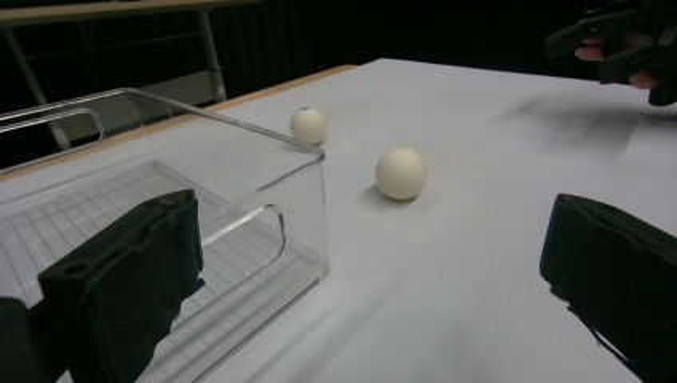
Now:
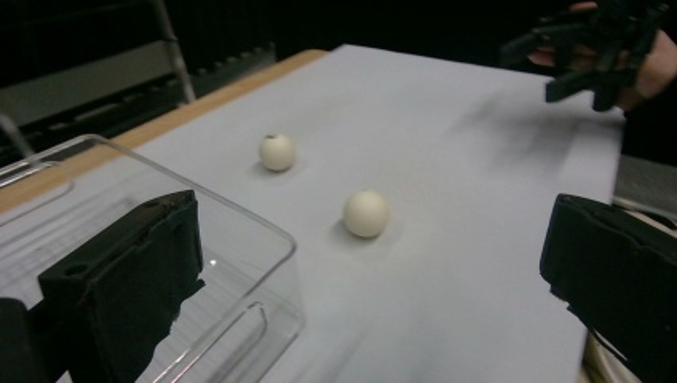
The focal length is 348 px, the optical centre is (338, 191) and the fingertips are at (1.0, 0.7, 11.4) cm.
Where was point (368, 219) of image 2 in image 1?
[403, 177]
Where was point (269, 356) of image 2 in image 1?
[285, 297]
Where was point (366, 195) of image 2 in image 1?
[402, 152]
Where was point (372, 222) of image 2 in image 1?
[408, 181]
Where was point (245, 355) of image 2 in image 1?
[259, 290]
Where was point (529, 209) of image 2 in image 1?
[585, 187]
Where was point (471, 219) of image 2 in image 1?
[518, 192]
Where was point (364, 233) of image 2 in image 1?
[398, 196]
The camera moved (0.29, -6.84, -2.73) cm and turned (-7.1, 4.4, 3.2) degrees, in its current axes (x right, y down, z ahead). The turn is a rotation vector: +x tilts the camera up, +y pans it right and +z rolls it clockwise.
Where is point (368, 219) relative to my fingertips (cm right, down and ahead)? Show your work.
Match in image 1: (403, 177)
Lens distortion: small
Without the rotation = (403, 177) rotated by (7.1, -4.4, -3.2) degrees = (374, 131)
Disparity in y = 131 - 219 = -88 px
Pixels from centre = 131 - 191 = -60 px
Depth = (focal length · move down - pixels from centre · move ahead) / disparity = (348 · (-6.84) - (-60) · (-2.73)) / (-88) = (-2380.32 - 163.8) / (-88) = -2544.12 / (-88) = 28.9 cm
Right of the camera = (x - centre x) · depth / focal length = (368 - 338) · 28.9 / 348 = 2.5 cm
Down from the camera = (y - centre y) · depth / focal length = (219 - 191) · 28.9 / 348 = 2.3 cm
From the fingertips = (right, down, depth) - fingertips = (2.5, 2.3, 28.9) - (1.0, 0.7, 11.4) = (1.5, 1.6, 17.5) cm
Between the fingers? no
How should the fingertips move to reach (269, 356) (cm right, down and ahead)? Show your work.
Match in image 1: (285, 297)
Lens distortion: small
Without the rotation = (285, 297) rotated by (7.1, -4.4, -3.2) degrees = (264, 256)
Disparity in y = 256 - 356 = -100 px
Pixels from centre = 256 - 191 = 65 px
Depth = (focal length · move down - pixels from centre · move ahead) / disparity = (348 · (-6.84) - 65 · (-2.73)) / (-100) = (-2380.32 - (-177.45)) / (-100) = -2202.87 / (-100) = 22.0 cm
Right of the camera = (x - centre x) · depth / focal length = (269 - 338) · 22.0 / 348 = -4.4 cm
Down from the camera = (y - centre y) · depth / focal length = (356 - 191) · 22.0 / 348 = 10.4 cm
From the fingertips = (right, down, depth) - fingertips = (-4.4, 10.4, 22.0) - (1.0, 0.7, 11.4) = (-5.4, 9.7, 10.6) cm
Between the fingers? no
